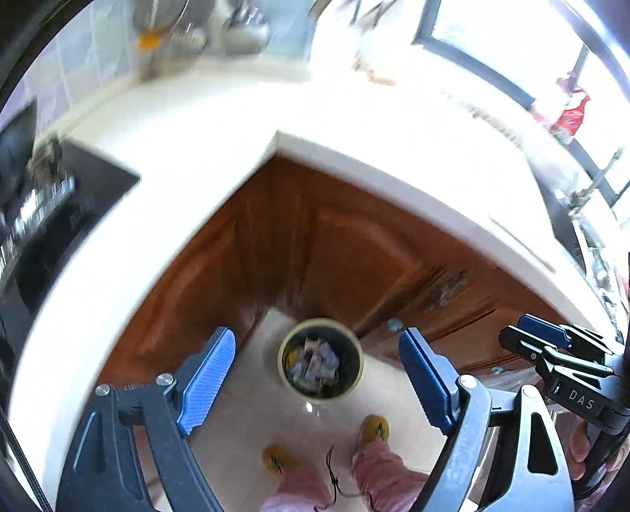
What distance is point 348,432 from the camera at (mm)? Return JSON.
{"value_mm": 704}
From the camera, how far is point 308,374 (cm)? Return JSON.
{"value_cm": 75.8}
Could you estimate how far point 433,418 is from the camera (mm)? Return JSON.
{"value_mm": 64}
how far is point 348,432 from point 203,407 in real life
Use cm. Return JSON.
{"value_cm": 84.6}
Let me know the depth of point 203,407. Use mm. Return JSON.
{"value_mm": 67}
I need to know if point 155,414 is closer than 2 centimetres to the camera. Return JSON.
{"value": false}
